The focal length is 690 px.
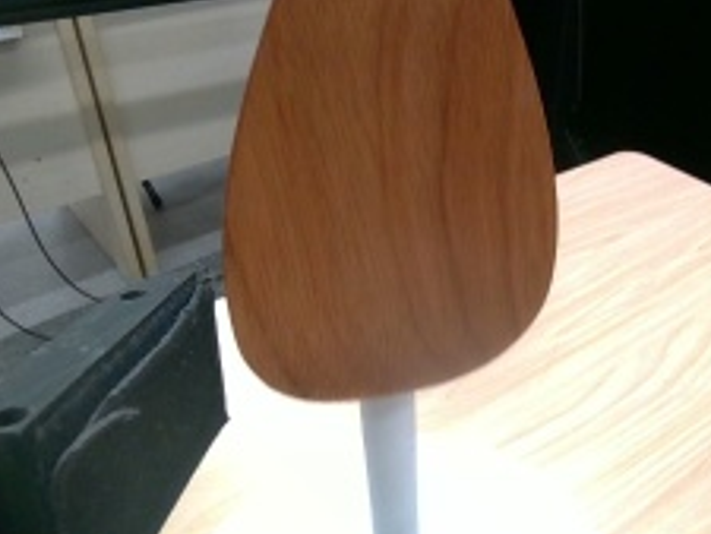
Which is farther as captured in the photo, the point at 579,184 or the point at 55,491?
the point at 579,184

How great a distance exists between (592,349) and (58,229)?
1655 mm

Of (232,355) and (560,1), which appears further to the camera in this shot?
(560,1)

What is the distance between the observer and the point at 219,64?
1.55 metres

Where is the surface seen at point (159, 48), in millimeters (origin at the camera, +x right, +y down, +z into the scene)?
(-390, -444, 1456)

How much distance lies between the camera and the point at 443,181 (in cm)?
14.4

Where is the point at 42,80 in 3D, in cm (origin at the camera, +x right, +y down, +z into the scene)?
(-56.7, -34.5, 135.1)

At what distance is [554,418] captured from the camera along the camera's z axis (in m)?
0.41

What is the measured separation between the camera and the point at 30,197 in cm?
143.6

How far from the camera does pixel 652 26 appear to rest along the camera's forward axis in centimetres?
141.4

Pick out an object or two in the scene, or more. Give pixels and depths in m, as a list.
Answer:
- spatula [390,143]: 0.137 m

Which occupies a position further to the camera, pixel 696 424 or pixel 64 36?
pixel 64 36

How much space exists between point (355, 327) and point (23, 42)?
1351mm

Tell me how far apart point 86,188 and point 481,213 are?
1468 mm

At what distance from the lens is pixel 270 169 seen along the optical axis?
0.14m

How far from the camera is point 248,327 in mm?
151

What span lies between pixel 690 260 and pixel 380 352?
0.47 m

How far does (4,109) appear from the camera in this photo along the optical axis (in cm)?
133.7
